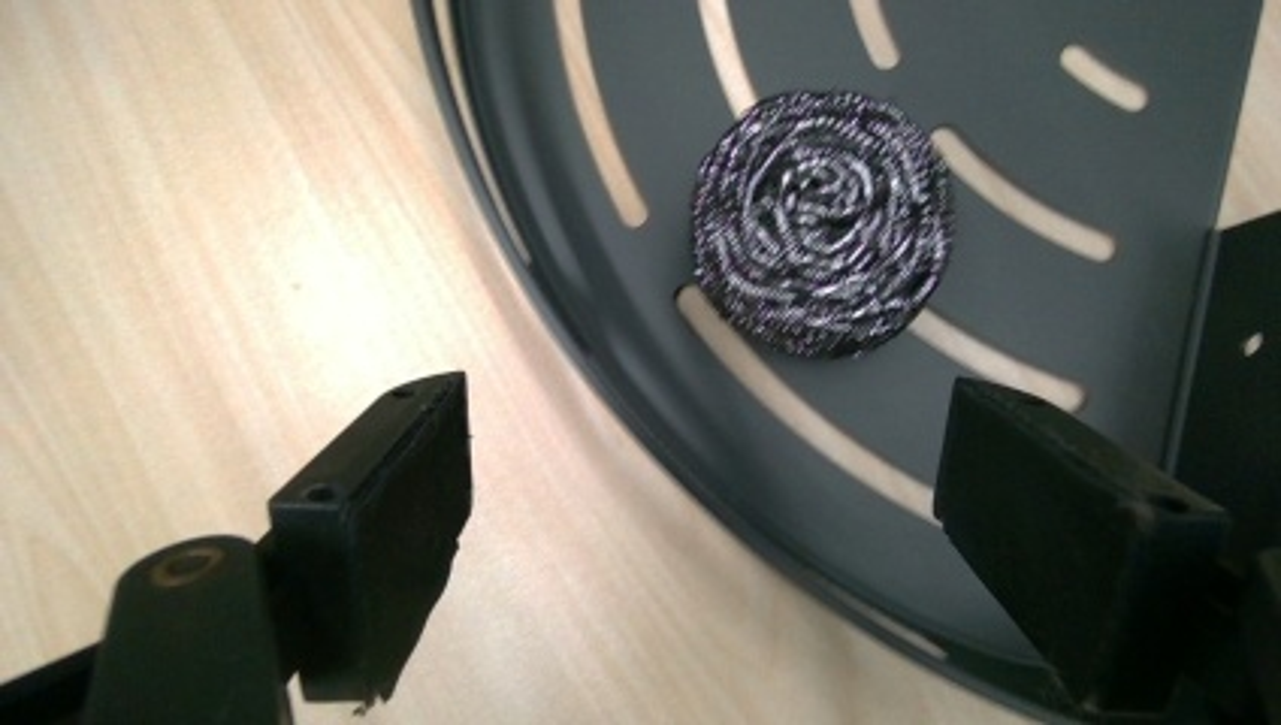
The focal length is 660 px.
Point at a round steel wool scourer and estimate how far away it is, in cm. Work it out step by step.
Pixel: (820, 191)
Edge pixels: (693, 223), (953, 223)
Size in pixels = 953 - 693 = 260 px
True size ≈ 5.6 cm
Distance from the camera = focal length * true size / size in pixels = 660 * 5.6 / 260 = 14.2 cm
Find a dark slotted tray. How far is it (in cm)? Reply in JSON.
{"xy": [1083, 315], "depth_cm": 17.2}
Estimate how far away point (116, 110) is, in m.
0.193
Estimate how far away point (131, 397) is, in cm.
19.0
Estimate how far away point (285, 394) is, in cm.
18.7
